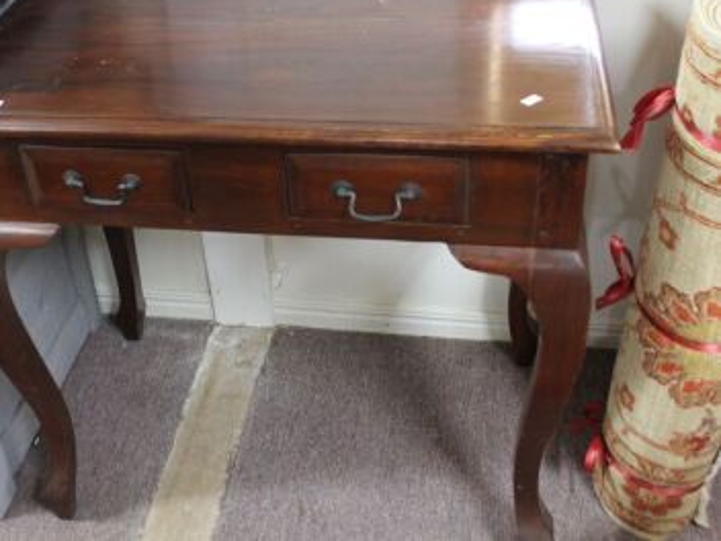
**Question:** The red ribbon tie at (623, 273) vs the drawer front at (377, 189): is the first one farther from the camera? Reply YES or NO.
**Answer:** YES

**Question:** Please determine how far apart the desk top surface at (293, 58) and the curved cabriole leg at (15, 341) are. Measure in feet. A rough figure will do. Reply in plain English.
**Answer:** Best guess: 2 ft.

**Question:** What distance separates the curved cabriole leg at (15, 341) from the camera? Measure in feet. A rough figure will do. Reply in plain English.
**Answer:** I'd say 8 ft.

